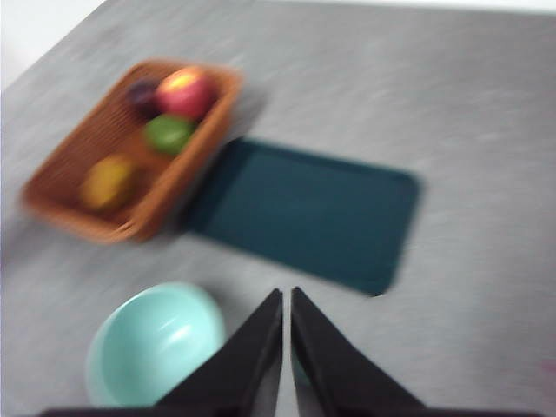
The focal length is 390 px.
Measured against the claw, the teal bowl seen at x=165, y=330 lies left.
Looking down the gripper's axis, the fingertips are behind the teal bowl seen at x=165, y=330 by 8.9 inches.
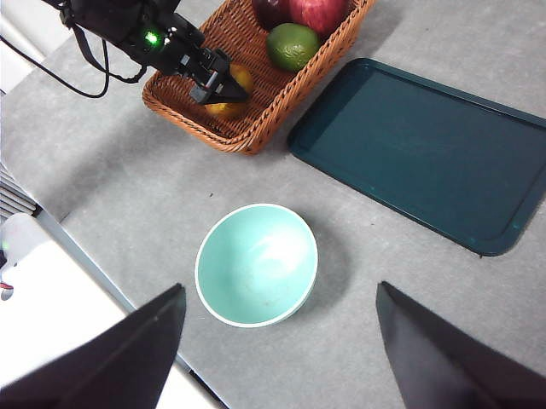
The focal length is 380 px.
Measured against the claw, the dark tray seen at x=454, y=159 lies right.
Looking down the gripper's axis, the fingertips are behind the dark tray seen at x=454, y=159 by 11.4 inches.
